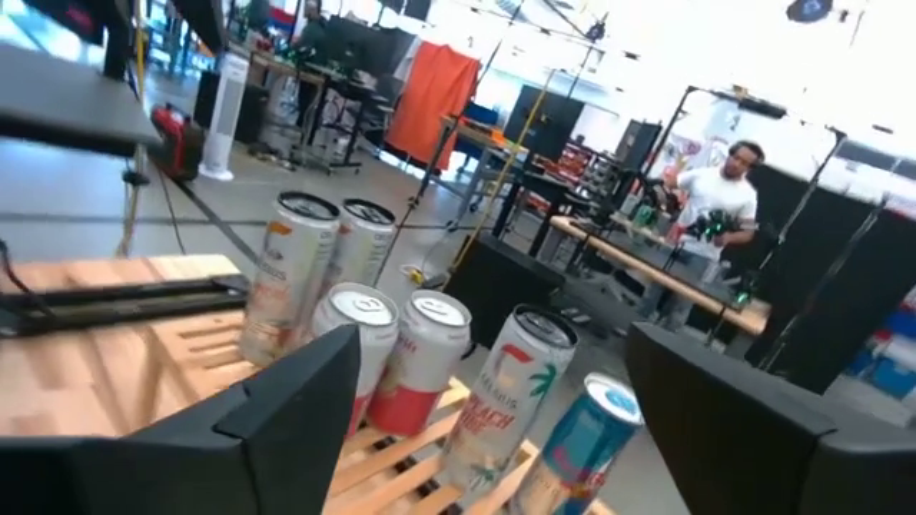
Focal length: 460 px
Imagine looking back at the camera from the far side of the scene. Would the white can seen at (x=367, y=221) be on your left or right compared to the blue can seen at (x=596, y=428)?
Right.
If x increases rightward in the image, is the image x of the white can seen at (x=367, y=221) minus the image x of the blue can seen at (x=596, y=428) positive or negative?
Negative.
